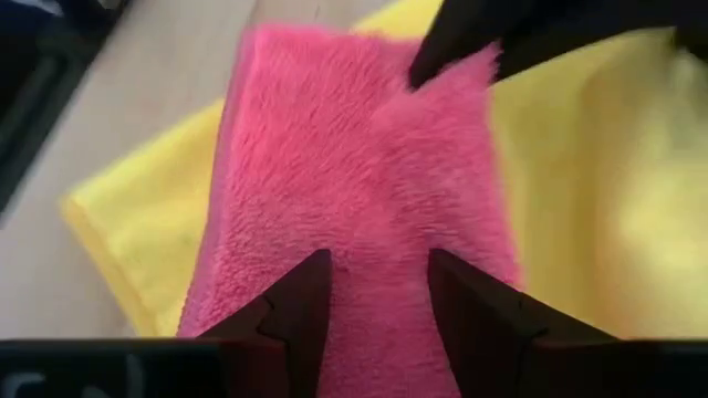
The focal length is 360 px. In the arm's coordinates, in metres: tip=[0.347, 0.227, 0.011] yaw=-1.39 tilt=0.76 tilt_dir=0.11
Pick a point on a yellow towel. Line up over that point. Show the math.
Yellow towel: at (599, 122)
Going straight down, the gripper lands at: (385, 261)
Gap right in the picture ≈ 0.090 m
Gap up in the picture ≈ 0.059 m
Picture right, in the arm's axes = (cos(yaw), sin(yaw)) = (cos(-1.39), sin(-1.39)) = (0.180, -0.984)
Picture up, in the arm's axes = (-sin(yaw), cos(yaw)) = (0.984, 0.180)
Move = gap right * picture right + gap up * picture up = 0.090 * (0.180, -0.984) + 0.059 * (0.984, 0.180) = (0.074, -0.078) m
Goal = tip + move = (0.347, 0.227) + (0.074, -0.078) = (0.421, 0.149) m
Distance to move = sqrt(0.074^2 + (-0.078)^2) = 0.108 m
Lined up to begin with (within 0.02 m)? 0.108 >= 0.02, so no
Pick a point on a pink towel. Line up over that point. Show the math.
Pink towel: at (355, 173)
Going straight down, the gripper lands at: (385, 261)
Gap right in the picture ≈ -0.009 m
Gap up in the picture ≈ 0.027 m
Picture right, in the arm's axes = (cos(yaw), sin(yaw)) = (cos(-1.39), sin(-1.39)) = (0.180, -0.984)
Picture up, in the arm's axes = (-sin(yaw), cos(yaw)) = (0.984, 0.180)
Move = gap right * picture right + gap up * picture up = -0.009 * (0.180, -0.984) + 0.027 * (0.984, 0.180) = (0.025, 0.014) m
Goal = tip + move = (0.347, 0.227) + (0.025, 0.014) = (0.372, 0.241) m
Distance to move = sqrt(0.025^2 + 0.014^2) = 0.029 m
Lined up to begin with (within 0.02 m)? 0.029 >= 0.02, so no
